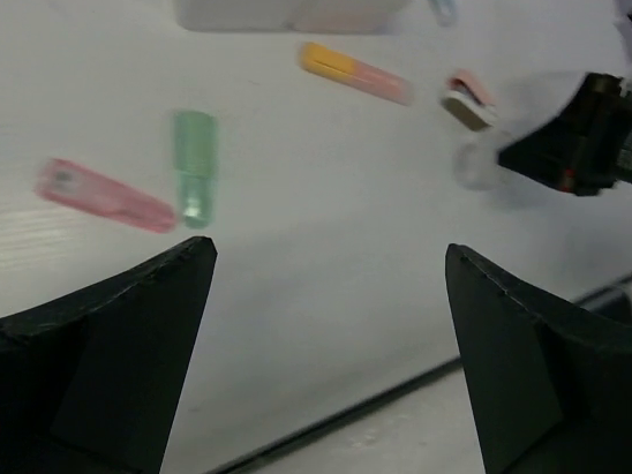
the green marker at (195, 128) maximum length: 8.4 centimetres
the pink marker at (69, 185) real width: 2.5 centimetres
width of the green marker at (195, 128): 2.8 centimetres
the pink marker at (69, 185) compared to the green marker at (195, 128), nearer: the pink marker
